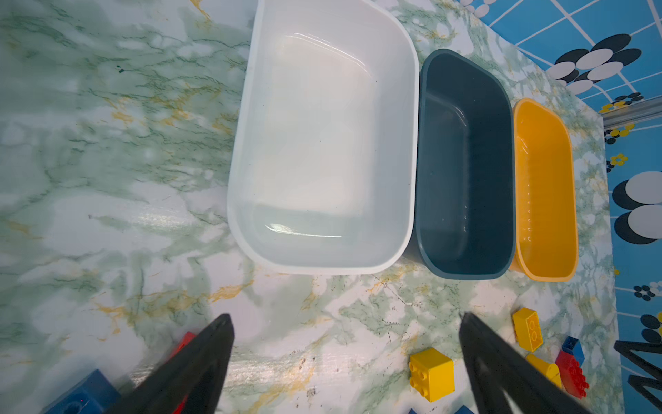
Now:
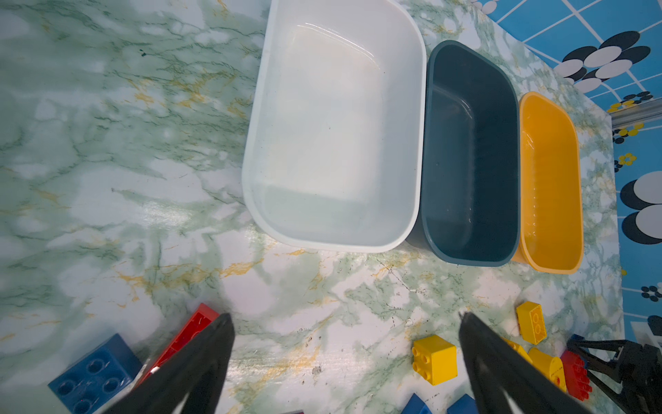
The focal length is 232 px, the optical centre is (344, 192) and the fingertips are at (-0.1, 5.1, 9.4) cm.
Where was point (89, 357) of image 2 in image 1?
[66, 399]
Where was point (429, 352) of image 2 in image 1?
[425, 368]
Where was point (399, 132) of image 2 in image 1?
[392, 143]
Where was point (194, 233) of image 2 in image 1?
[179, 258]
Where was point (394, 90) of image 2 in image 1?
[386, 99]
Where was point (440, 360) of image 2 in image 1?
[437, 376]
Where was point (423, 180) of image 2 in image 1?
[418, 191]
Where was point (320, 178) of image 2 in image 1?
[312, 194]
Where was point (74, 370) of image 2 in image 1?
[50, 413]
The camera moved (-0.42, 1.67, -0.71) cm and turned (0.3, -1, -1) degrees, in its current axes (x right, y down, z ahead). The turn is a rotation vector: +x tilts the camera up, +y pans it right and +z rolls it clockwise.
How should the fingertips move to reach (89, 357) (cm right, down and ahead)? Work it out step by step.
Same point in image 1: (66, 399)
Lens distortion: small, but non-square pixels can throw off triangulation
Estimated depth ≈ 15.9 cm
Right of the camera ≈ -17.5 cm
Down from the camera ≈ 10.6 cm
From the fingertips = (right, down, depth) − fingertips = (-17.5, 10.6, 15.9) − (-0.1, 5.1, 9.4) = (-17.4, 5.5, 6.5) cm
Between the fingers? no
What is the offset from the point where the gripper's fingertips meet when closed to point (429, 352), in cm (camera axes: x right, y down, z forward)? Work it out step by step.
Same point in image 1: (425, 368)
Lens distortion: small
Corrected for the turn = (425, 368) rotated by (-0.3, 1, 1) degrees = (427, 372)
Disparity in y = 372 − 352 = 20 px
Pixels from centre = 372 − 192 = 180 px
Depth = (focal length × move down − pixels from centre × move ahead) / disparity = (232 × 1.67 − 180 × (-0.71)) / 20 = (387.44 − (-127.8)) / 20 = 515.24 / 20 = 25.8 cm
Right of the camera ≈ 9.3 cm
Down from the camera ≈ 16.7 cm
From the fingertips = (right, down, depth) − fingertips = (9.3, 16.7, 25.8) − (-0.1, 5.1, 9.4) = (9.4, 11.6, 16.4) cm
Between the fingers? no
